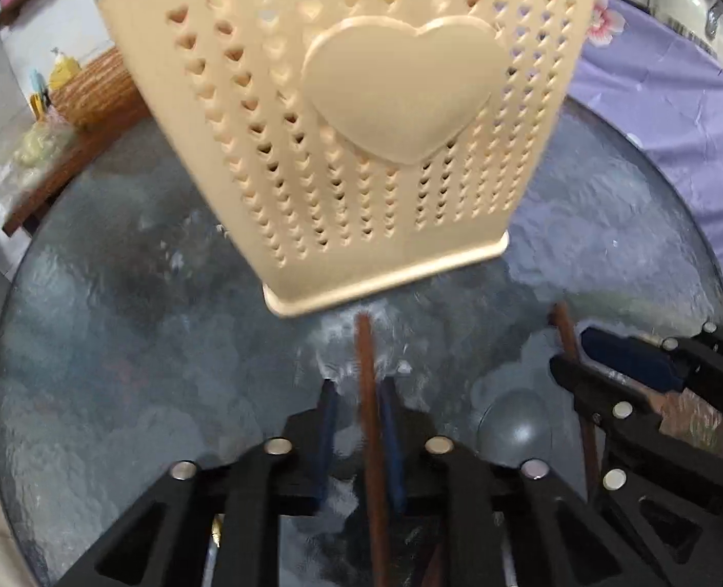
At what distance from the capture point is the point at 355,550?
0.096m

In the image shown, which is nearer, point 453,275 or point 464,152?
point 464,152

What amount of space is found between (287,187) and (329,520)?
12.5 centimetres

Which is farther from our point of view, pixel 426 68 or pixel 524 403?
pixel 524 403

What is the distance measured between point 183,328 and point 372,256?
111 mm

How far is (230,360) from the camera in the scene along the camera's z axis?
143 mm

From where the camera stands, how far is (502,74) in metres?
0.069

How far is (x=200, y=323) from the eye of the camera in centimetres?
15.5

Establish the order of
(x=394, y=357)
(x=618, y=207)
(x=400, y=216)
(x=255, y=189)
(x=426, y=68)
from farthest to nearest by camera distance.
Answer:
(x=618, y=207), (x=394, y=357), (x=400, y=216), (x=255, y=189), (x=426, y=68)

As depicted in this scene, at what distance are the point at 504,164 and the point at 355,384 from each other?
11.1 centimetres

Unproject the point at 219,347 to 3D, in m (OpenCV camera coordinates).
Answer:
(-0.072, 0.027, 0.147)

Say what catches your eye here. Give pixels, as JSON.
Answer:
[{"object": "woven basket", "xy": [95, 89]}]

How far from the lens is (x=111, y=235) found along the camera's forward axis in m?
0.206

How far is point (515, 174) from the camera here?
0.112 meters

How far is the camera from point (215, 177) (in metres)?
0.077

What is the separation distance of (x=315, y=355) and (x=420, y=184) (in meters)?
0.087

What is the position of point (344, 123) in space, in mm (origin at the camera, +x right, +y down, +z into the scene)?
(-4, -45, 75)

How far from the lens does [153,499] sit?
0.051 metres
